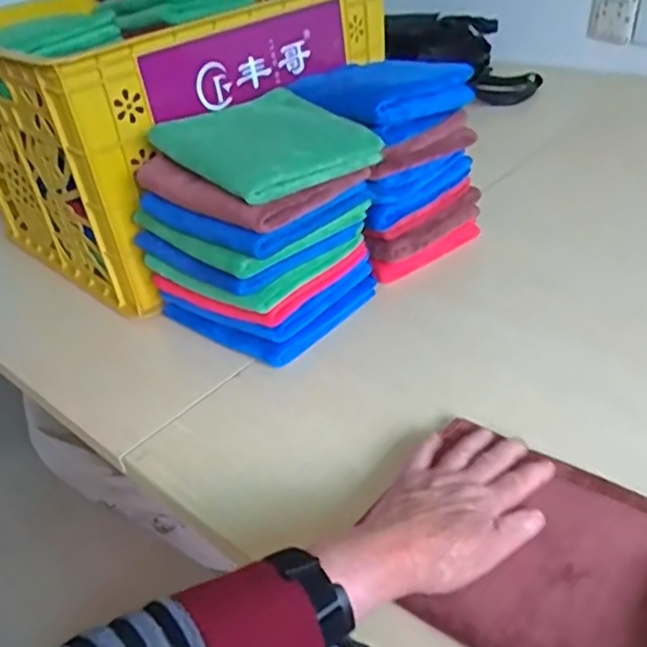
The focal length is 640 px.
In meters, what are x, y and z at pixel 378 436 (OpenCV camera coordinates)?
(0.049, 0.102, 0.574)

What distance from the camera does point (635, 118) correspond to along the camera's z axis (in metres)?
1.257

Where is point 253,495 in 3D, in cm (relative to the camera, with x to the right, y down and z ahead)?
(-6.1, 14.8, 55.0)

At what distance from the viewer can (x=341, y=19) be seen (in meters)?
0.817

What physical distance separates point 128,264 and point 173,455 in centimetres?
25.7

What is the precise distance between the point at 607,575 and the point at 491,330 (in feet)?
1.048

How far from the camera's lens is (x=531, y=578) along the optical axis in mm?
415

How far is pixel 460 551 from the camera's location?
0.403 m

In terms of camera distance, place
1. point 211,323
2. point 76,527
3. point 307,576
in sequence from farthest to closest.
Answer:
1. point 76,527
2. point 211,323
3. point 307,576

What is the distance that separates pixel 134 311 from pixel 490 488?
0.485 m

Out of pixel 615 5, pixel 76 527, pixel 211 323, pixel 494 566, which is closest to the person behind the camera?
pixel 494 566

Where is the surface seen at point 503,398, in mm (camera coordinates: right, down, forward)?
(173, 72, 615)

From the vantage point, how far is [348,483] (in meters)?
0.542

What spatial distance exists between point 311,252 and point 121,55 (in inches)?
11.12

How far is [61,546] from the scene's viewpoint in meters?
1.635

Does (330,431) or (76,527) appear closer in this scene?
(330,431)

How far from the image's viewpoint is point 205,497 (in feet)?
1.816

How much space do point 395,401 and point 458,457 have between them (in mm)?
130

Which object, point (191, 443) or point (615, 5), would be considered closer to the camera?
point (191, 443)

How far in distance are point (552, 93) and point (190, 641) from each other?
1.332 metres

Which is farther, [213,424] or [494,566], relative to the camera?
[213,424]

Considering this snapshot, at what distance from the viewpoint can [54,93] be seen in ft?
2.112

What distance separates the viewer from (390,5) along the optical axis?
103.54 inches
